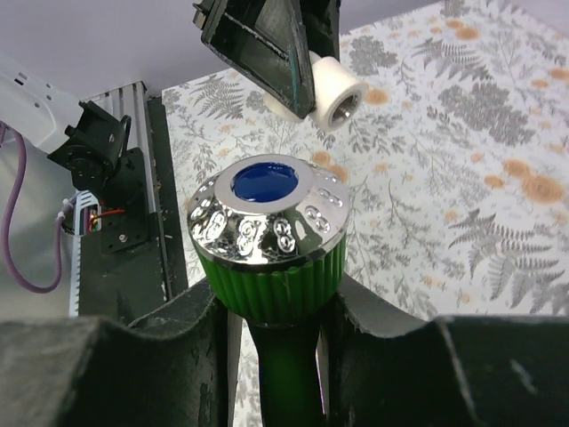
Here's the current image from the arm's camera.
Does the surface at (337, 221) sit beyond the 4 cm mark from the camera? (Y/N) Y
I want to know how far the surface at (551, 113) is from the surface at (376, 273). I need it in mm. ~368 mm
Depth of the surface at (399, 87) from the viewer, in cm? ~58.7 cm
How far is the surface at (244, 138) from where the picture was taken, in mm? ~579 mm
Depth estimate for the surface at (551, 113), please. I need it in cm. ~50.4 cm
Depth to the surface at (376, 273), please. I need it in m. ~0.411 m
